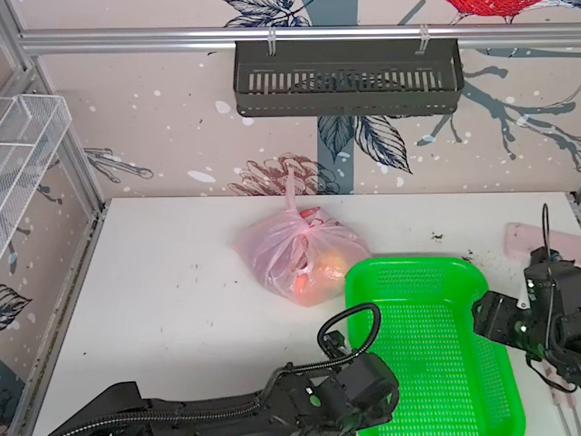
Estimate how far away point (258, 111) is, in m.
0.941
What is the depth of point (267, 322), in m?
1.034
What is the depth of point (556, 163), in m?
1.229
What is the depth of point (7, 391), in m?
0.941
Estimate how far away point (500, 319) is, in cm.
72.1
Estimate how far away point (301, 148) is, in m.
1.204
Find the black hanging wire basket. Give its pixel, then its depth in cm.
(272, 78), 97.4 cm
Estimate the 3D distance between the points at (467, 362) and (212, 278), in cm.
54.4
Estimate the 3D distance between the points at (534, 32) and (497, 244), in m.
0.442
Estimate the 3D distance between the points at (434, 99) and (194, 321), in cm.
64.0
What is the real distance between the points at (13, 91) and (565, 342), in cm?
98.9
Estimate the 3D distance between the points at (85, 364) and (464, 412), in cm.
70.6
